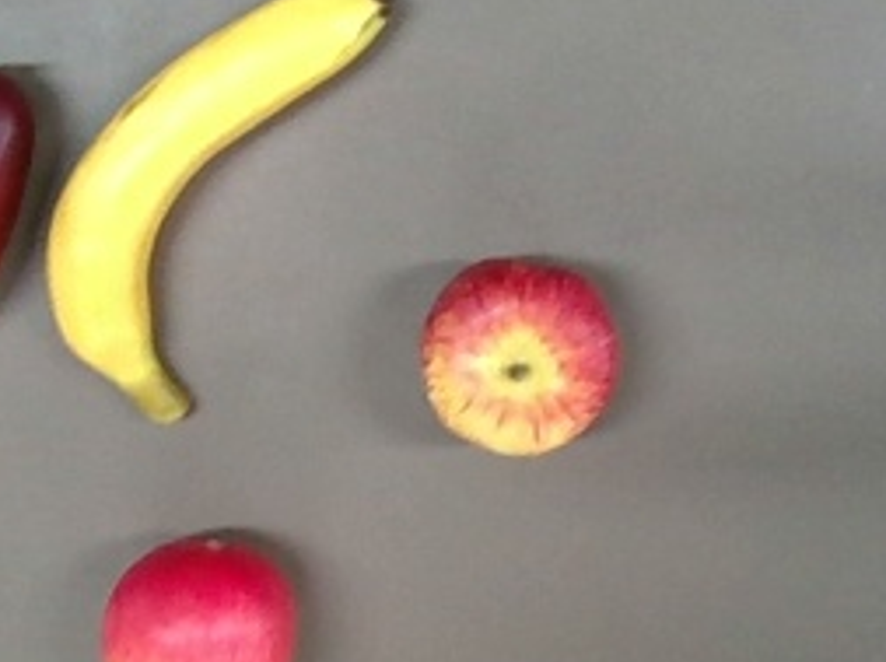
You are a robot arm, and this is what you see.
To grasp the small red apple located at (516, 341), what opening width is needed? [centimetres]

7.1 centimetres

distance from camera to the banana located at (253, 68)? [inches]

19.8 inches

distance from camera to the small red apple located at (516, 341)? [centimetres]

48.8 centimetres

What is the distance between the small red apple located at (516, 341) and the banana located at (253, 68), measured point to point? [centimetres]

14.0 centimetres

